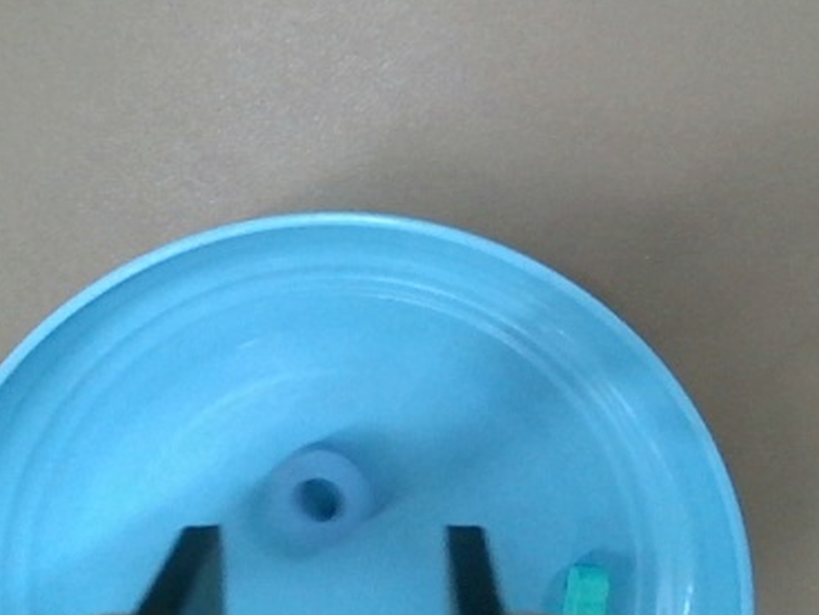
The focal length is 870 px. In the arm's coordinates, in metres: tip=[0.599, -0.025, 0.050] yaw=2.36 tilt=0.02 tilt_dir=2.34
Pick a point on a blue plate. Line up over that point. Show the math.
Blue plate: pixel (330, 386)
Where the gripper would land: (340, 475)
Error right in the image ≈ -0.001 m
Error up in the image ≈ 0.023 m
Image right, in the arm's axes = (cos(yaw), sin(yaw)) = (cos(2.36), sin(2.36)) = (-0.710, 0.704)
Image up, in the arm's axes = (-sin(yaw), cos(yaw)) = (-0.704, -0.710)
Move = error right × image right + error up × image up = -0.001 × (-0.710, 0.704) + 0.023 × (-0.704, -0.710) = (-0.015, -0.017) m
Target = tip + move = (0.599, -0.025) + (-0.015, -0.017) = (0.584, -0.042) m
Distance to move = √((-0.015)² + (-0.017)²) = 0.023 m
Lined up already (within 0.02 m)? 0.023 ≥ 0.02, so no
